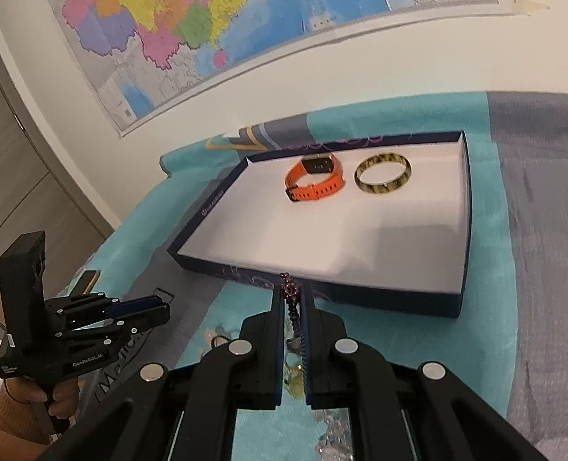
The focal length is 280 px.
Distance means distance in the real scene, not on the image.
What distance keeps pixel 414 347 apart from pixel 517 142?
0.258m

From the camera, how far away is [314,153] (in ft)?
1.112

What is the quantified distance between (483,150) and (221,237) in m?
0.310

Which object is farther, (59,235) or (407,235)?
(59,235)

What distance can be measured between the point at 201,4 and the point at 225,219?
339 millimetres

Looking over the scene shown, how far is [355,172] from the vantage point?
0.289 m

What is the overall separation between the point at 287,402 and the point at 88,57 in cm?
84.9

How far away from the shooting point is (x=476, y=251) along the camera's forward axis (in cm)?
17.4

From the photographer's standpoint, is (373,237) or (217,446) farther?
(373,237)

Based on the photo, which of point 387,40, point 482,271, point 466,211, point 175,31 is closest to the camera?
point 482,271

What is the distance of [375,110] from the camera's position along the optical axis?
1.076 feet

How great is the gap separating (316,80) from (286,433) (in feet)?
1.308

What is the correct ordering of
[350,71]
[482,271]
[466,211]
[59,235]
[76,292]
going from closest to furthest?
1. [482,271]
2. [466,211]
3. [350,71]
4. [76,292]
5. [59,235]

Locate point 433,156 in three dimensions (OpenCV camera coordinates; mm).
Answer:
(156, -77, 260)

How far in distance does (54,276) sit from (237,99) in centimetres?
138.6

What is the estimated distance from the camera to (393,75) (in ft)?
0.969

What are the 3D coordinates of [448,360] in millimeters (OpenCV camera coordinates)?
(97, 78, 134)

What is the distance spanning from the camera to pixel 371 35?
0.884ft

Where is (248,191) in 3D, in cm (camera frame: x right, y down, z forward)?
(-4.8, -5.2, 37.3)

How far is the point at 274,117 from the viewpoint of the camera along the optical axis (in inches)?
17.09

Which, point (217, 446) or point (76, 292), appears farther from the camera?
point (76, 292)

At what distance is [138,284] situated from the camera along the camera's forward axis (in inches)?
13.43

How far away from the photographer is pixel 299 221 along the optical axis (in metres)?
0.287
